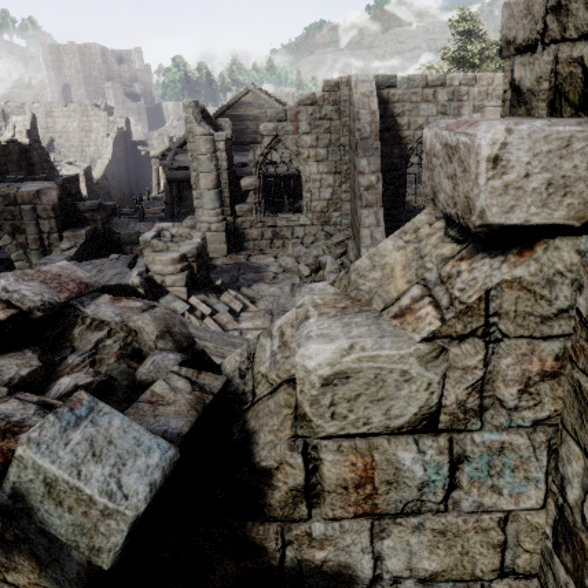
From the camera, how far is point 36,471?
62.0 inches

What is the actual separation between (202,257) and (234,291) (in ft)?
4.14

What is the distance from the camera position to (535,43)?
1.89 m

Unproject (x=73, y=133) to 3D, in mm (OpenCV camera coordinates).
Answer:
(-18727, -13828, 37057)

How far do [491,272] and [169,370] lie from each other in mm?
1653

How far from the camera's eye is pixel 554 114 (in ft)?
5.99

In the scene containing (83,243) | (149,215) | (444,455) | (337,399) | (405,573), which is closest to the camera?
(337,399)

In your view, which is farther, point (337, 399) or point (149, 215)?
point (149, 215)

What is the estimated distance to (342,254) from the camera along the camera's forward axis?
558 inches

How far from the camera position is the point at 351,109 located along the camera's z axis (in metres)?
13.5

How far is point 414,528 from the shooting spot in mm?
2333

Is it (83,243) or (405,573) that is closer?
(405,573)

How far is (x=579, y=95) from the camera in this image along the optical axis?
1.64m

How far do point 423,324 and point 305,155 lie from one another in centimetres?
1421

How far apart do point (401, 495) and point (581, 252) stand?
4.60ft

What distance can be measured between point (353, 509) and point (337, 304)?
99cm

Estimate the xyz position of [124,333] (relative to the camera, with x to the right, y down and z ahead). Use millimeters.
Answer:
(-956, 202, 2611)

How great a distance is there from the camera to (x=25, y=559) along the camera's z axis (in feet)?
5.70

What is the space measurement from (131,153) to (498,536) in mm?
41245

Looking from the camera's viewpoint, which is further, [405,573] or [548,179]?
[405,573]

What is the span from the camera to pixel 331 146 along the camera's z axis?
15.0m

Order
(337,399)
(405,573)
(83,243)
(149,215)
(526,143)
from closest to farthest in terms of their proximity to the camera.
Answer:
(526,143), (337,399), (405,573), (83,243), (149,215)

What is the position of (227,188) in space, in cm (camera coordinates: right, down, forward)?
(-235, -383, 1550)
